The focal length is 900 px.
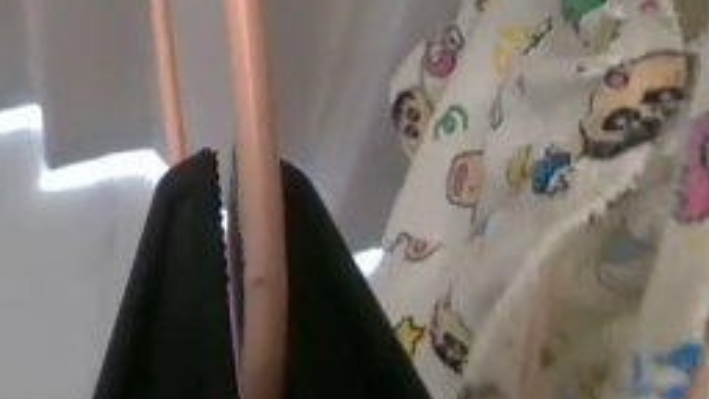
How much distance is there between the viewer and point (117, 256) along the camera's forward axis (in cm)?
121.6

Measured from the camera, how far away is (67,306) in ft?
3.836

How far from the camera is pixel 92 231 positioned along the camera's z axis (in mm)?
1233

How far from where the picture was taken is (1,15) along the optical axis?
1.236 meters

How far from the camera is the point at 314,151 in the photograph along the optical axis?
1.304 metres

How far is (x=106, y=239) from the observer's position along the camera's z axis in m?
1.232

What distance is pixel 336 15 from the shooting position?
1.142 m
